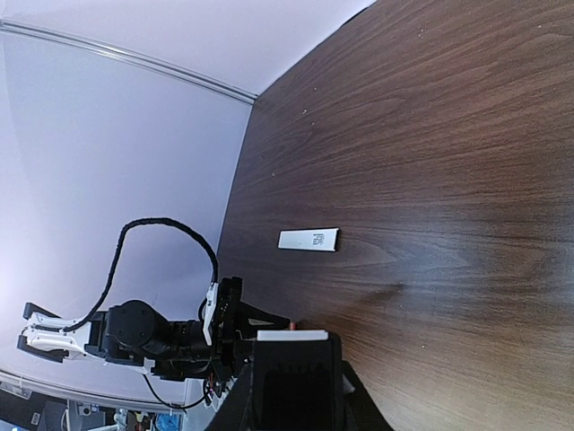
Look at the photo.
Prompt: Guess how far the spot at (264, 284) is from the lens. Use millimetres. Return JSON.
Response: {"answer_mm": 524}

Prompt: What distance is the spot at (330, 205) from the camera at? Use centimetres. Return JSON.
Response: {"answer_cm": 41.0}

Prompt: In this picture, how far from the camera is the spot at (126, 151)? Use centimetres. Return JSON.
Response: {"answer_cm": 76.2}

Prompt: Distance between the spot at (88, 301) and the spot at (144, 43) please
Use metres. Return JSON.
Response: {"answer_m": 0.746}

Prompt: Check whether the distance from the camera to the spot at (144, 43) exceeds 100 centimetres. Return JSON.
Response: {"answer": false}

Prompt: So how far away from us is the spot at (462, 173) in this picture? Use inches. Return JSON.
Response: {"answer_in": 9.5}

